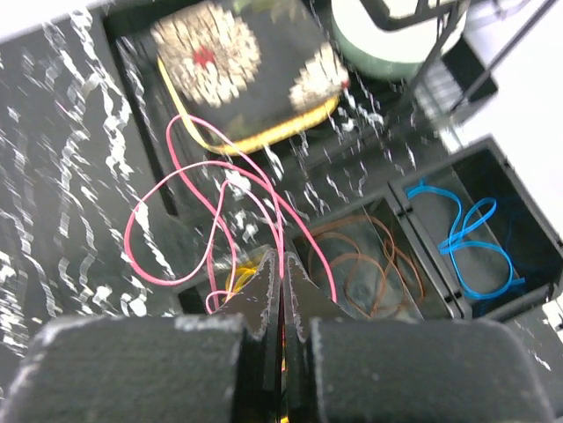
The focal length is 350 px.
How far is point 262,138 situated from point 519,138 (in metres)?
0.301

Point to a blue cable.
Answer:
(476,243)

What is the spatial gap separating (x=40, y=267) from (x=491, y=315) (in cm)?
51.0

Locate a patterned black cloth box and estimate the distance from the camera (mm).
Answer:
(238, 66), 430 mm

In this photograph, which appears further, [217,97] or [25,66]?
[25,66]

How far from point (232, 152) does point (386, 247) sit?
0.685 feet

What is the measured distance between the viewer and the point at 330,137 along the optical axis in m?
0.441

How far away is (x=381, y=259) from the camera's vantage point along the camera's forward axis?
401 mm

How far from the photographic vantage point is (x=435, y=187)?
416 millimetres

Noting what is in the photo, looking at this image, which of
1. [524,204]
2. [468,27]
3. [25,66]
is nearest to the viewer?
[524,204]

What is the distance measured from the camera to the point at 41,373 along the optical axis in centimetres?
3.1

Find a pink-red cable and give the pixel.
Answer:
(173, 214)

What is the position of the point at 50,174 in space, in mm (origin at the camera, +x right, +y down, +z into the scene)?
(-306, -54, 444)

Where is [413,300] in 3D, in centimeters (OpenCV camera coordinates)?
(14.5, 9.7, 38.8)

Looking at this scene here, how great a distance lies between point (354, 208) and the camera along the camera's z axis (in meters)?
0.342

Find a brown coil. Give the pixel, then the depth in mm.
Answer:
(380,265), 399 mm

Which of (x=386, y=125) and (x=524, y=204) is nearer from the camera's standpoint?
(x=524, y=204)

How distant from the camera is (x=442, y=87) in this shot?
0.452 metres

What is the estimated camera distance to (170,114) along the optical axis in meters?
0.458

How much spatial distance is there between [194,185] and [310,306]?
37.0 centimetres

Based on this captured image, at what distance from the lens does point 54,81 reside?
478 millimetres
